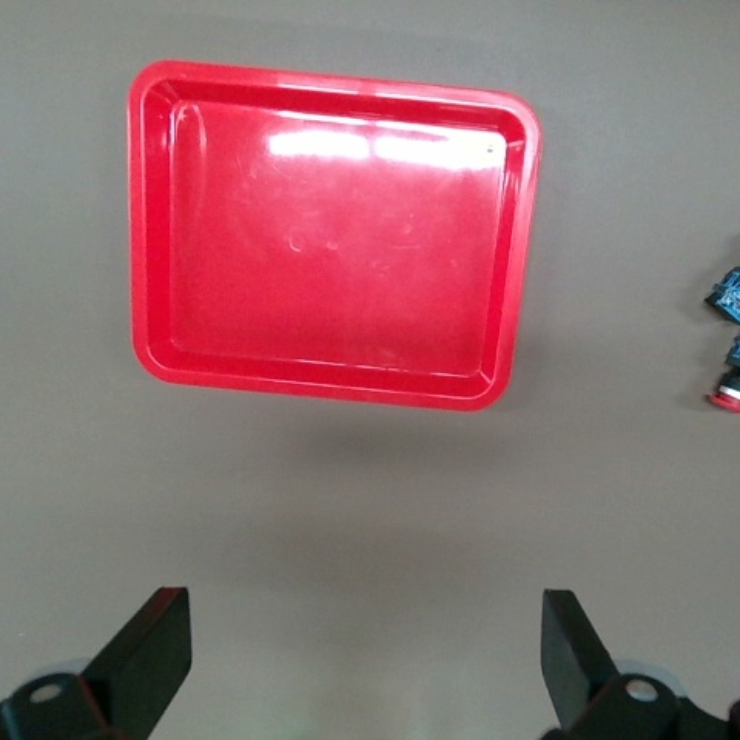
gap fingertips the red tray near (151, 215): 44.2 cm
